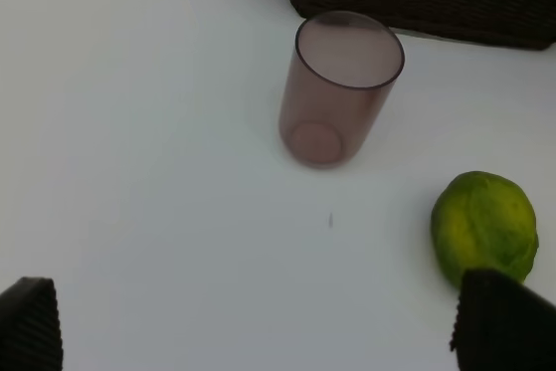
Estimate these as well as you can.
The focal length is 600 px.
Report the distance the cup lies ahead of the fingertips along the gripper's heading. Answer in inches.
9.2
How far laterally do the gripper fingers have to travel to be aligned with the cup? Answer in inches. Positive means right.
+2.1
